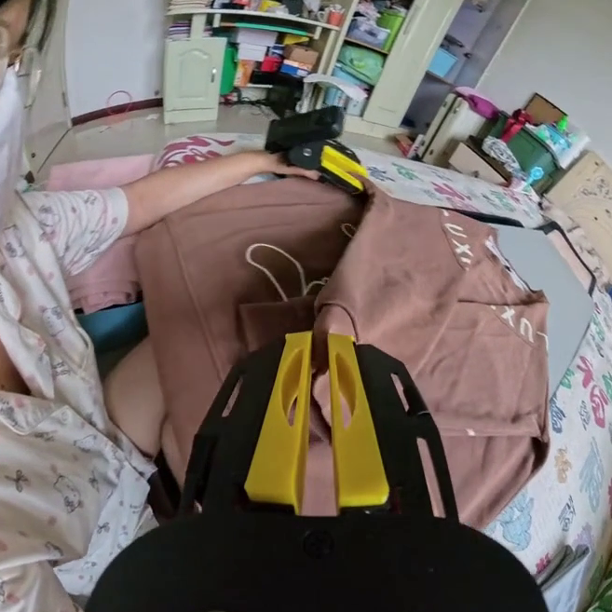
whether the point at 484,178 is farther from the viewer than the point at 307,202
A: No
B: Yes
B: Yes
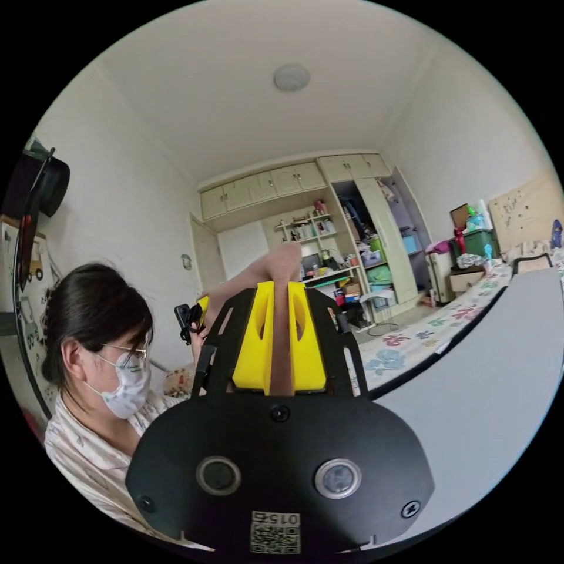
whether the point at 316,205 is farther from the viewer than the point at 401,287
A: No
B: Yes
B: Yes
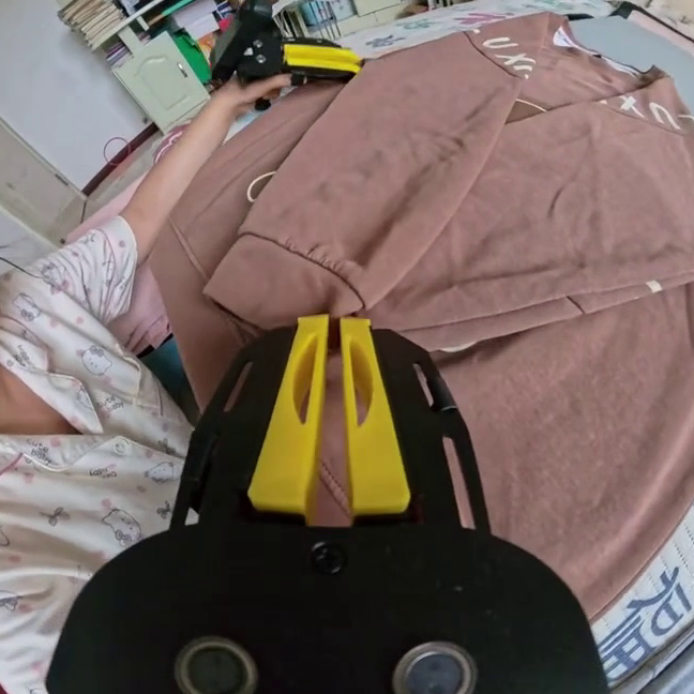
whether the point at 92,295 is farther from the viewer than the point at 251,226
A: No
B: Yes
B: Yes
